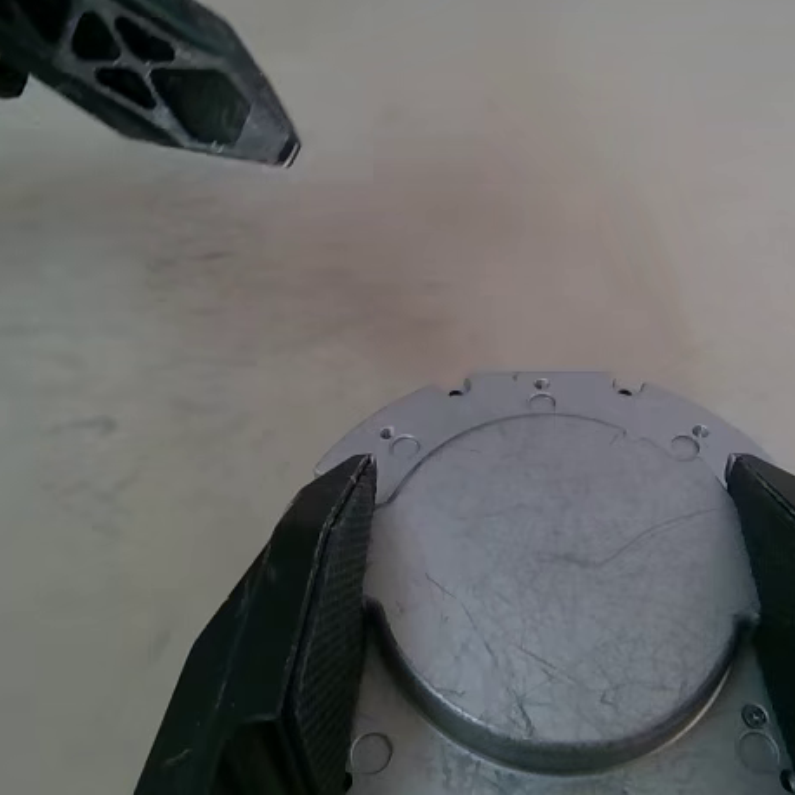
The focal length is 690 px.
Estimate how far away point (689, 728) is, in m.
0.081
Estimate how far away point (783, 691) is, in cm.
7.9
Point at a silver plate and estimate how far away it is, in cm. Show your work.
Pixel: (559, 587)
Endpoints: (370, 605), (748, 573)
Span in the image = √((748 − 370)² + (605 − 573)²) = 379 px
Physical span ≈ 5.0 cm
Distance = focal length × physical span ÷ span in the image = 690 × 5.0 ÷ 379 = 9.1 cm
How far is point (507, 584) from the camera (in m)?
0.090
